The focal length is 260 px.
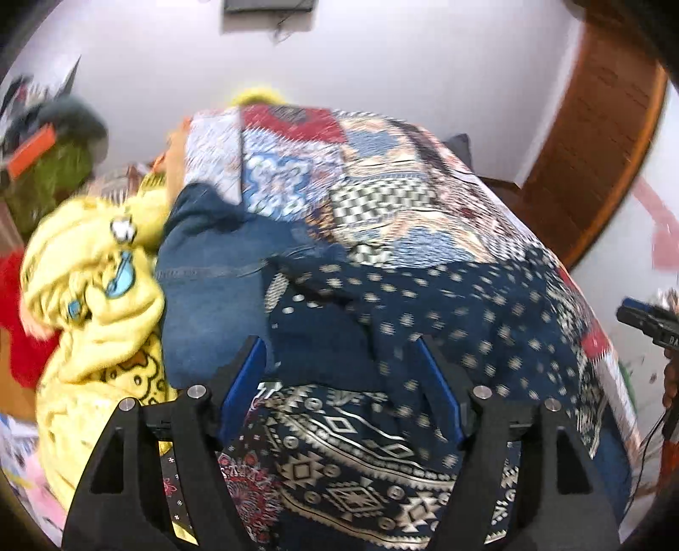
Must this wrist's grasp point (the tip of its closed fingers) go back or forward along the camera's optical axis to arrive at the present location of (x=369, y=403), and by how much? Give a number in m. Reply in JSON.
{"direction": "forward", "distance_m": 0.075}

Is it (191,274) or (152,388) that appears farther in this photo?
(191,274)

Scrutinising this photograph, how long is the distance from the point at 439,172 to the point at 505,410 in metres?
0.58

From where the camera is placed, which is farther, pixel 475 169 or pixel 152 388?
pixel 475 169

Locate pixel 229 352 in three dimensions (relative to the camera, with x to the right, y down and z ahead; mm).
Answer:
(-113, 81, 242)

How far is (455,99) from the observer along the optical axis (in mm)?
1174

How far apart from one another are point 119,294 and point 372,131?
1.950 ft

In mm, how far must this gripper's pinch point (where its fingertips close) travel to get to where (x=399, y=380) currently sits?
110

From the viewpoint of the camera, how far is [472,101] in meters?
1.19

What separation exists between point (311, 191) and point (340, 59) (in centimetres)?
98.7

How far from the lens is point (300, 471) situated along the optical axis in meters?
0.17

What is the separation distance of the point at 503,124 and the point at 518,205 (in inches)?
26.68

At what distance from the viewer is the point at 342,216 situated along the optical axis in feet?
1.33

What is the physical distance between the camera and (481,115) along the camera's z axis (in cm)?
127.5

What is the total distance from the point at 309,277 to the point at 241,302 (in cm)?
9.4

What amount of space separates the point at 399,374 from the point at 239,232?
11.71 inches

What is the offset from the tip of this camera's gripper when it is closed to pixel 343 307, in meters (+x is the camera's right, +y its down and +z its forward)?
(0.005, -0.001, 0.125)

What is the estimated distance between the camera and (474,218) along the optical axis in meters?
0.49

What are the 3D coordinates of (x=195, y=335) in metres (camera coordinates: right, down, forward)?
(-0.152, 0.067, 0.241)

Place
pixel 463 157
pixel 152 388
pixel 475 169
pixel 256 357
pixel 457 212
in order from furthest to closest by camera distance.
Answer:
pixel 475 169, pixel 463 157, pixel 457 212, pixel 152 388, pixel 256 357

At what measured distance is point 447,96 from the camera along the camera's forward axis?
115.3cm

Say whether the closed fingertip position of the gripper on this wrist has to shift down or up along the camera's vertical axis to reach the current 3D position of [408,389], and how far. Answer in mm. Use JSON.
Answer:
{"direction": "down", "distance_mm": 66}

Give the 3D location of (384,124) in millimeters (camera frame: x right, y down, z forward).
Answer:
(115, -380, 580)

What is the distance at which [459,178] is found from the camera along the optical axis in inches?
23.10

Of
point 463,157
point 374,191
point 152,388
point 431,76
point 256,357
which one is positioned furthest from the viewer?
point 463,157

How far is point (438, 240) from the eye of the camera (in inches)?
13.79
